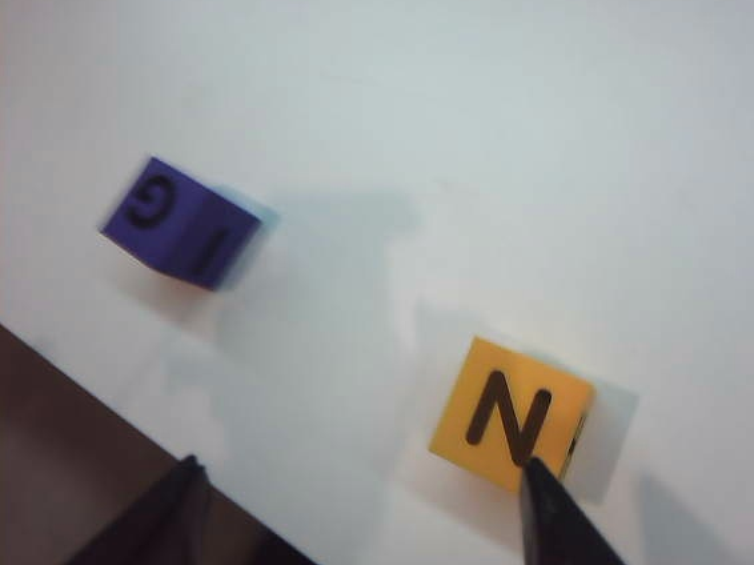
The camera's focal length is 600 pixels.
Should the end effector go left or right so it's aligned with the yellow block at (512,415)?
right
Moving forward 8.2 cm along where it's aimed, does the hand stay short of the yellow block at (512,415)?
yes
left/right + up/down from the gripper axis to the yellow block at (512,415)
right by 4.2 cm, down by 10.0 cm
